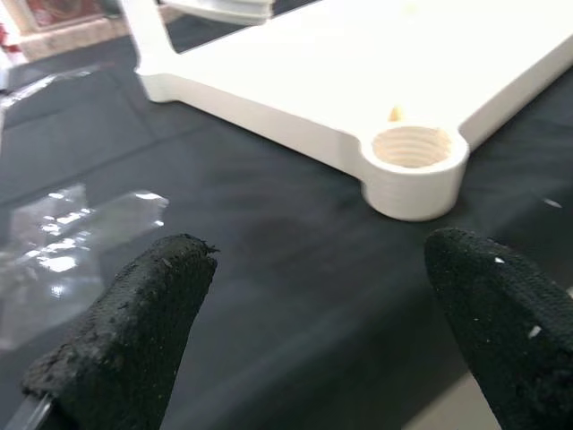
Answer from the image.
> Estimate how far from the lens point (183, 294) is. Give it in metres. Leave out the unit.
0.083
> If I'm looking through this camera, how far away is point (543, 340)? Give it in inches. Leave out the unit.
2.3
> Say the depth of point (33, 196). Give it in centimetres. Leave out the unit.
33.1
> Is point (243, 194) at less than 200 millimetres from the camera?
no
